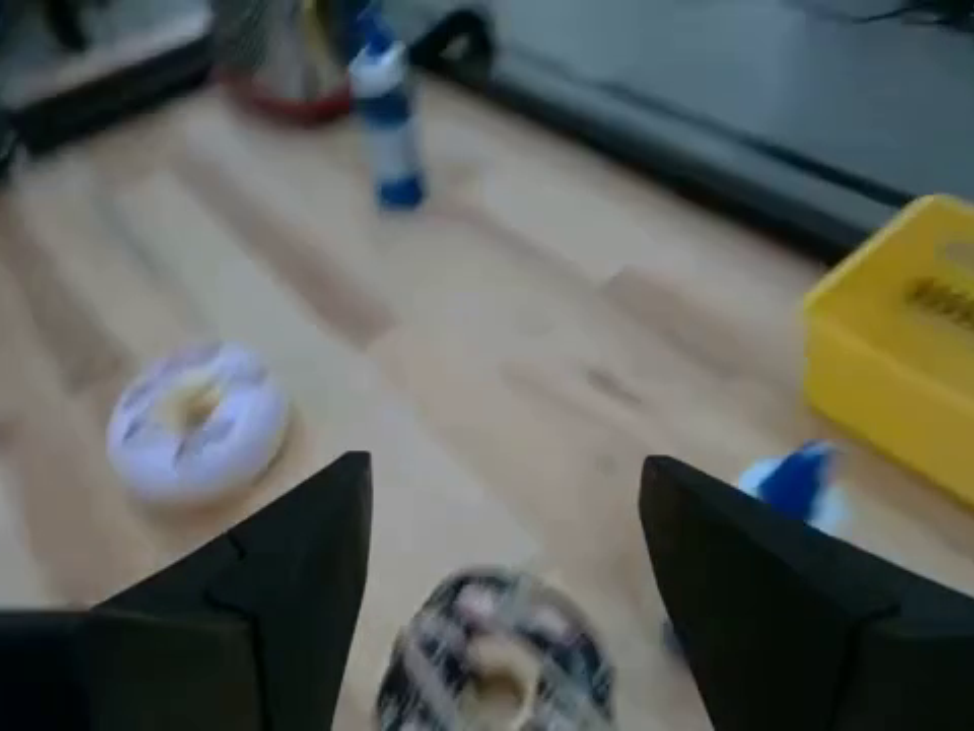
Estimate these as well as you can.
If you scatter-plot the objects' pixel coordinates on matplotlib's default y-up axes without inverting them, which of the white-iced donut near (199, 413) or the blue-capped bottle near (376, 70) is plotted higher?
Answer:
the white-iced donut
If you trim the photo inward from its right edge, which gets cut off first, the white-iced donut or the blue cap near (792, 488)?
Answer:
the blue cap
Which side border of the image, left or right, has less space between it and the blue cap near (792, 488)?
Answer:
right
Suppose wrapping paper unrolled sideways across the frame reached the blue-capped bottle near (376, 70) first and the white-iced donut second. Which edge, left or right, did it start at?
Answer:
right
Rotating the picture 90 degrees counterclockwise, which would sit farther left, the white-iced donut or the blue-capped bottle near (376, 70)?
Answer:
the blue-capped bottle
